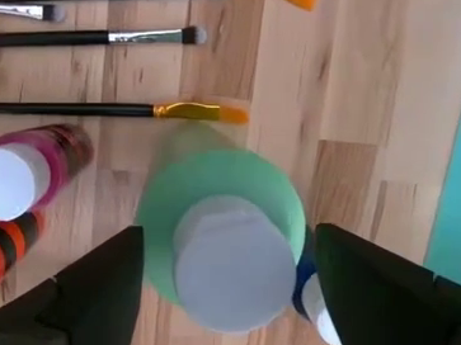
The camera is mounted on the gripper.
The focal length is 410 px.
<question>If the tall green bottle near <220, 239> were packed so it is in the same image column as the pink bottle near <12, 171>, would that mean pushing it left? Return JSON.</question>
<answer>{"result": "yes"}</answer>
<question>If I poke the pink bottle near <12, 171> on its left side, will it slide toward the centre of the photo? Return JSON.</question>
<answer>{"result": "yes"}</answer>
<question>Does reaching the tall green bottle near <220, 239> with the camera take a longer move than reaching the pink bottle near <12, 171>? Return JSON.</question>
<answer>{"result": "no"}</answer>
<question>With y measured upward from the image's bottom edge, is the y of the tall green bottle near <220, 239> less than the y of the pink bottle near <12, 171>? Return JSON.</question>
<answer>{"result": "yes"}</answer>
